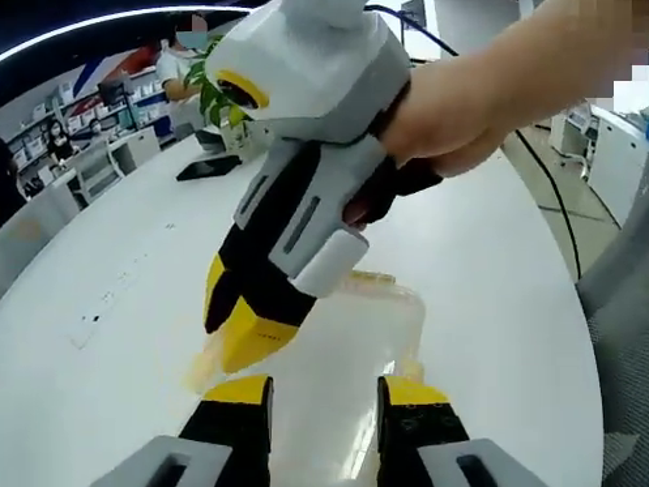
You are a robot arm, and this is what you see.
1. Please tell me whether the surface at (180, 189) or the surface at (253, 26) is farther from the camera.
The surface at (180, 189) is deeper.
2. Is it the case that the container @ (337, 377) lies farther from the camera than the surface at (132, 93)?
Nope.
3. What distance is the surface at (526, 347) from the camera at? A rough figure will do.
Looks like 0.18 metres.
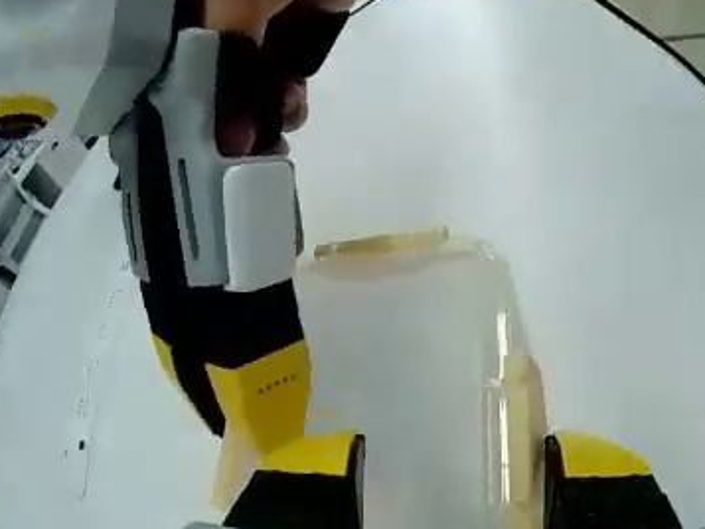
4. Please tell me whether the surface at (198, 494) or the surface at (573, 66) is farther from the camera.
The surface at (573, 66) is deeper.
5. Is it the case that the surface at (421, 214) lies farther from the camera than the surface at (445, 413)?
Yep.
6. What distance is the surface at (478, 506) from the camera at? A rough figure will do.
Looks like 0.16 metres.
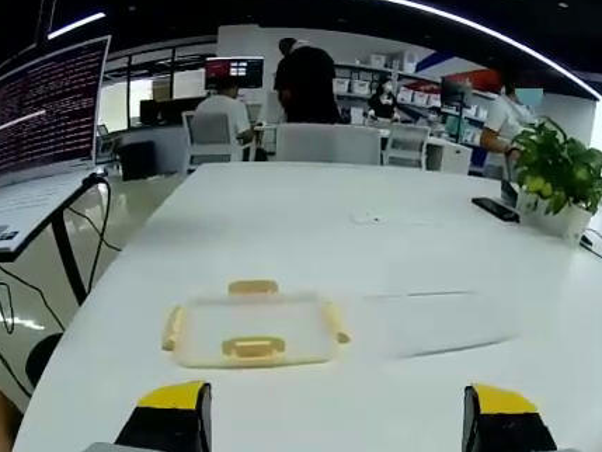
7. Please tell me whether the tabletop @ (358, 240) or the surface at (348, 54) is farther from the camera.
The surface at (348, 54) is deeper.
8. Is it the case that the surface at (160, 135) lies farther from the camera than the surface at (221, 96)?
Yep.
9. What distance is the surface at (515, 27) from the camera at? A rough figure will do.
Looks like 3.08 metres.
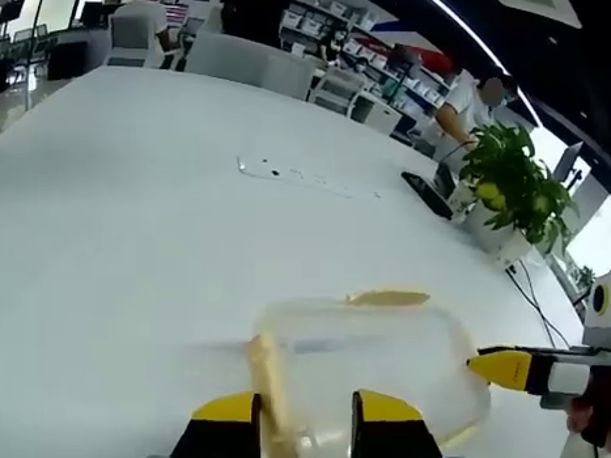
10. Please tell me whether the potted plant @ (516, 186) or the yellow latch @ (264, 376) is farther from the camera.
The potted plant is deeper.
11. Is it the case that the white table @ (90, 232) lies farther from the camera than the surface at (491, 220)?
Nope.
12. What distance is the surface at (344, 94) from the camera at? A rough figure will do.
Looks like 2.86 metres.
